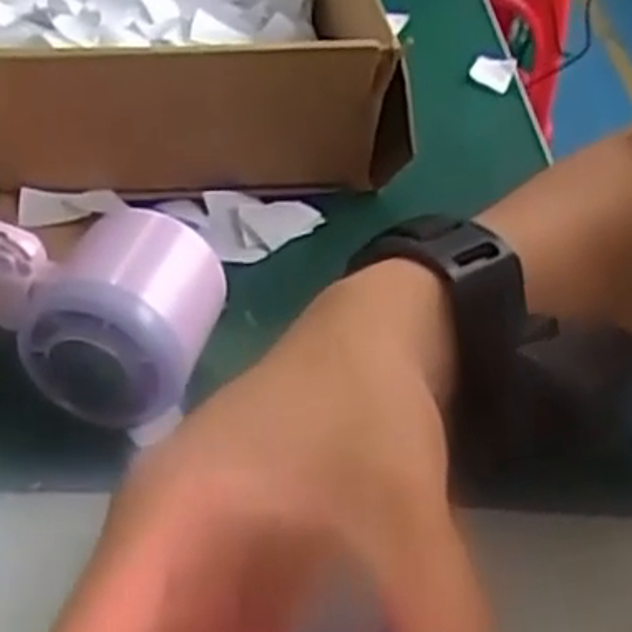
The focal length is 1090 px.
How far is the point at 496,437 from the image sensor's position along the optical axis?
33.0 centimetres

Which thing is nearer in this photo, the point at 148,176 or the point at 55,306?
the point at 55,306

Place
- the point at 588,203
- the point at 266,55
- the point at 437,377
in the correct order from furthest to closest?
the point at 266,55, the point at 588,203, the point at 437,377

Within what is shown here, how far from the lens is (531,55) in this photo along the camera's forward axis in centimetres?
158.4

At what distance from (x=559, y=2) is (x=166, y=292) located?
4.200 feet

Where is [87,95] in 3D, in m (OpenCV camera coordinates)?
(-0.088, -0.085, 0.409)

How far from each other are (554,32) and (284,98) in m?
1.216

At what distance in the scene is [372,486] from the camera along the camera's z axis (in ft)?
0.767

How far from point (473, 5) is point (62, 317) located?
41.4 cm

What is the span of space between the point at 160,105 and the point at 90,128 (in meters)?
0.030

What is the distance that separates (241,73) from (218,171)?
50 mm

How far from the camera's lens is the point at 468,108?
1.820 feet

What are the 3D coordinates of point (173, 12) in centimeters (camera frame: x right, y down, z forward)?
(-6.7, -14.3, 49.9)

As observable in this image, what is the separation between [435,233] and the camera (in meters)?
0.324

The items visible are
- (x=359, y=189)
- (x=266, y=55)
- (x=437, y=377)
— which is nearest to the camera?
(x=437, y=377)

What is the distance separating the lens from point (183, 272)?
371mm

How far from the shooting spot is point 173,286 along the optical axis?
37.0cm

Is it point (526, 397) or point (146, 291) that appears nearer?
point (526, 397)

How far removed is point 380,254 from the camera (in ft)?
1.044

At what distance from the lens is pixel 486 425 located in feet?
1.077

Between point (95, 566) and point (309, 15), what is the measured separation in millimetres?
379

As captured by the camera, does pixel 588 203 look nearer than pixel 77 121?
Yes

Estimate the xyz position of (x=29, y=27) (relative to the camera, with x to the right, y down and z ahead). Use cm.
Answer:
(-12.5, -12.6, 45.9)
